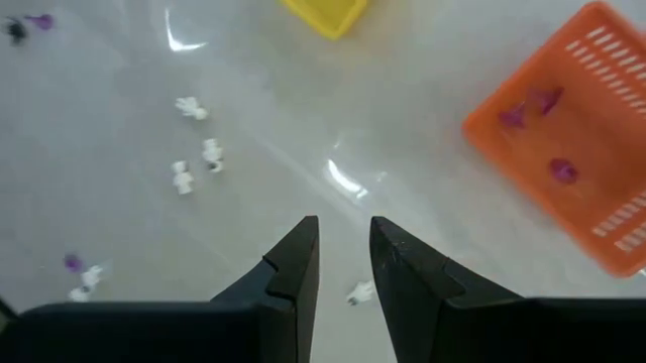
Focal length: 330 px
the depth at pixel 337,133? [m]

About 0.310 metres from the camera.

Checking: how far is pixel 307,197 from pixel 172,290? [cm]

Roughly 20.6 centimetres in a straight line.

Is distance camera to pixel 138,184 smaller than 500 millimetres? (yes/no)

Yes.

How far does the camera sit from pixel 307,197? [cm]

Pixel 307,197 sits about 32.6 centimetres away.

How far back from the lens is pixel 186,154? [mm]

Somewhere near 352 millimetres.

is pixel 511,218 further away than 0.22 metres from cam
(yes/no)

Yes.

